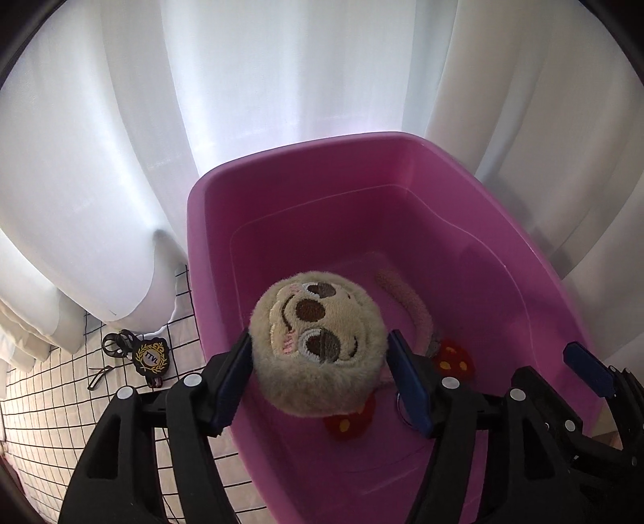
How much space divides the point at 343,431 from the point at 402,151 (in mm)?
303

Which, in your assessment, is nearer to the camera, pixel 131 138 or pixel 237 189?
pixel 131 138

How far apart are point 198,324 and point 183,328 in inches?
9.16

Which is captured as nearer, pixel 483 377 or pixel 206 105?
pixel 206 105

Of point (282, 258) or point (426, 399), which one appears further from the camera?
point (282, 258)

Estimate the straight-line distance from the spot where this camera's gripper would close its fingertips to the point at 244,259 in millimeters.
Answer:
148

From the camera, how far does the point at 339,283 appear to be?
12.1 centimetres

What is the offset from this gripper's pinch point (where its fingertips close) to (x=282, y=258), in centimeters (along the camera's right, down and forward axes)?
(-4.5, -4.9, 16.4)

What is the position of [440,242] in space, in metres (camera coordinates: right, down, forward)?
(0.140, -0.032, 0.262)

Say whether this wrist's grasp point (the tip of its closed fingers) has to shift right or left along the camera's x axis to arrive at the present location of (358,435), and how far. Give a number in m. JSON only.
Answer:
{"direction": "right", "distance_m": 0.039}

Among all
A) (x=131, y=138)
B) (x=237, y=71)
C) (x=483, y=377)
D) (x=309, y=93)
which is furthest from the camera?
(x=483, y=377)

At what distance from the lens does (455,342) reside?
0.877ft

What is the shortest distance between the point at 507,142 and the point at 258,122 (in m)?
0.307

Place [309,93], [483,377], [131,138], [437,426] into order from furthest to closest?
[483,377]
[309,93]
[131,138]
[437,426]

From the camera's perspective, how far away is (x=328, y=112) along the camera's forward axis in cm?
21.3

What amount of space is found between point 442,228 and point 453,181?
57 mm

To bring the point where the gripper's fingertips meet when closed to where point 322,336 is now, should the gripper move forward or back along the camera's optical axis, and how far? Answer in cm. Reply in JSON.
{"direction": "back", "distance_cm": 3.1}

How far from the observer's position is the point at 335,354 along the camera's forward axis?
0.096 metres

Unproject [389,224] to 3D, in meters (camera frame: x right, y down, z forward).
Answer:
(0.093, -0.061, 0.315)

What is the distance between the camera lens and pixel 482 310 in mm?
227

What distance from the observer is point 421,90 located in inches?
8.13

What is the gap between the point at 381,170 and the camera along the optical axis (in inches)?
10.09

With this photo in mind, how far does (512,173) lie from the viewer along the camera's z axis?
0.775 feet

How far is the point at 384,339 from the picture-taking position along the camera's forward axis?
104mm

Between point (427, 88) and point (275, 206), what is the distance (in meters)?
0.222

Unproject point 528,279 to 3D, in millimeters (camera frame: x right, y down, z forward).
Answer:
(192, 8, 167)

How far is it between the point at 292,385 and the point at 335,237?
24.0 centimetres
